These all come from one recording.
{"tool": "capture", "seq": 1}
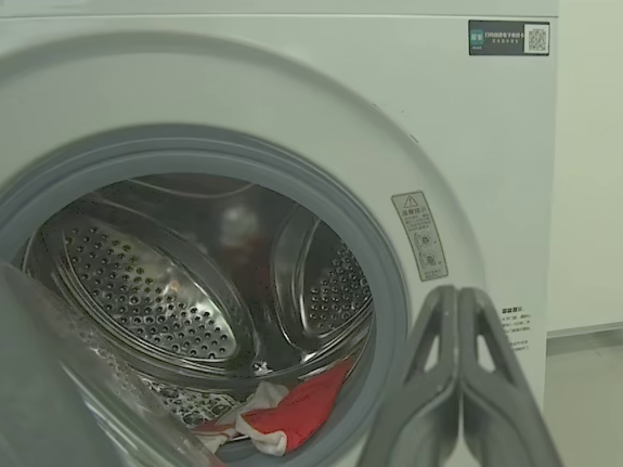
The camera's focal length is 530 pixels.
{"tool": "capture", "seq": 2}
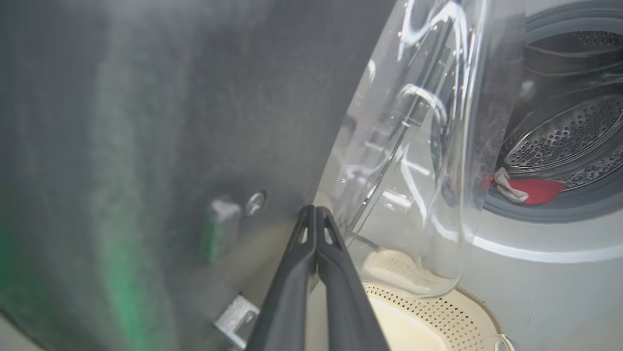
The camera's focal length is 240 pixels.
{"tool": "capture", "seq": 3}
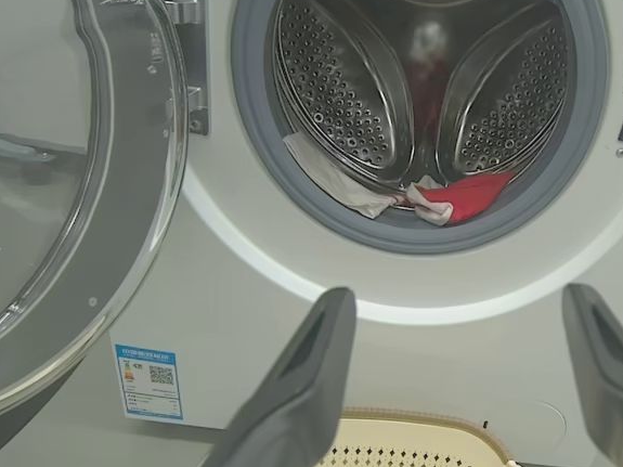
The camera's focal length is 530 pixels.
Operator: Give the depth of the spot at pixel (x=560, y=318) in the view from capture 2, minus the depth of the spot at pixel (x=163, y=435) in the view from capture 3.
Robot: -9.4 inches
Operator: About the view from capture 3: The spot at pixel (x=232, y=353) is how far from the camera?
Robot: 21.0 inches
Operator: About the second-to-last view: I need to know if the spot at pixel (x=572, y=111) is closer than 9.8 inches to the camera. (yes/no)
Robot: no
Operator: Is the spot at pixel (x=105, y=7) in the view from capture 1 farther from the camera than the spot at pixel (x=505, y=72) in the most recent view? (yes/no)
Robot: no
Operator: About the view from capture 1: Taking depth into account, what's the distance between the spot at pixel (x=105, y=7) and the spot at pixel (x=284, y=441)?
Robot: 12.7 inches
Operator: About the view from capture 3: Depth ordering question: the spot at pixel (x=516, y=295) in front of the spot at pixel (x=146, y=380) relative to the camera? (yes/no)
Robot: yes
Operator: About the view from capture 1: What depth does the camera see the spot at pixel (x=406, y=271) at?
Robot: 14.6 inches
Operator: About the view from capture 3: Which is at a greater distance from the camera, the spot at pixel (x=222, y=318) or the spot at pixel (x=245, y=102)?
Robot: the spot at pixel (x=222, y=318)
